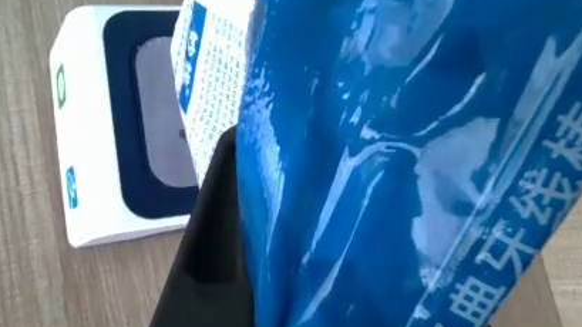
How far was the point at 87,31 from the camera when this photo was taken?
16.8 cm

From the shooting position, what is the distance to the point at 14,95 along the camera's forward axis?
0.19 meters

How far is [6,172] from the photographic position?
0.19 metres

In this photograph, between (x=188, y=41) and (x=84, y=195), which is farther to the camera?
(x=84, y=195)

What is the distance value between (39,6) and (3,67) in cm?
3.6

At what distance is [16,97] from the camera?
19.5 cm

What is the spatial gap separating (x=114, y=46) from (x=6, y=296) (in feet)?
0.37

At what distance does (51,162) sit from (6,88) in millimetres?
38

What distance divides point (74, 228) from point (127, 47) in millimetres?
76

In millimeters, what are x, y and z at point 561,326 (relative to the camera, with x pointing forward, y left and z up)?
(371, -206, -125)

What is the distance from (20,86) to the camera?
19.7cm

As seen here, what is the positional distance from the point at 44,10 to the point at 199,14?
0.14 m

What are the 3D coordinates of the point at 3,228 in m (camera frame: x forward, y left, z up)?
(0.182, 0.121, -0.027)

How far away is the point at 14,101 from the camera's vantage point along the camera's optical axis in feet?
0.64

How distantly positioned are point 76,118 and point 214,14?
9.0 cm

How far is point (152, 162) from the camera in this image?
16.3 centimetres

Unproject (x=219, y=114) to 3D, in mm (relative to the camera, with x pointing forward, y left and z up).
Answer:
(114, 18, 12)

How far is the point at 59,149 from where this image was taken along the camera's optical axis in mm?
192

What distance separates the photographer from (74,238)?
18.3cm
